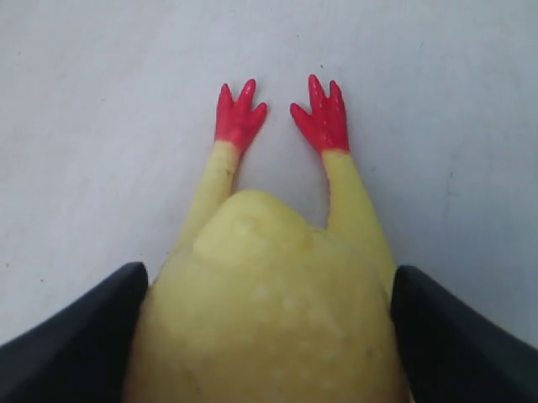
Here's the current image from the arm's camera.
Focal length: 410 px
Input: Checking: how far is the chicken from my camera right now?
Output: 0.092 m.
